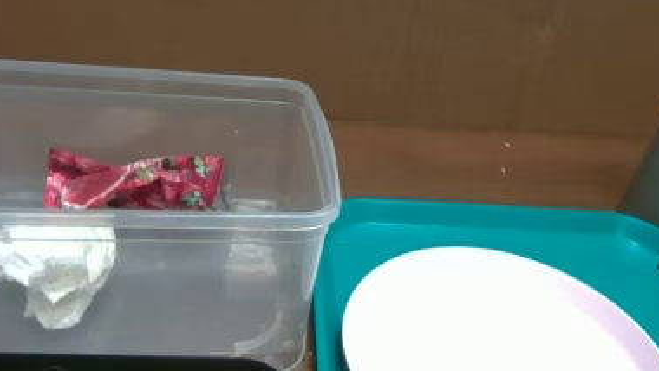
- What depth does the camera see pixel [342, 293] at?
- 37.0 cm
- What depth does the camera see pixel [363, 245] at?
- 41.9 cm
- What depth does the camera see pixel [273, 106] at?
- 39.9 cm
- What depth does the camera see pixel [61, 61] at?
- 57.1 cm
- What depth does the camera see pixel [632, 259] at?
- 44.1 cm
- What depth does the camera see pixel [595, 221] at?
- 46.3 cm
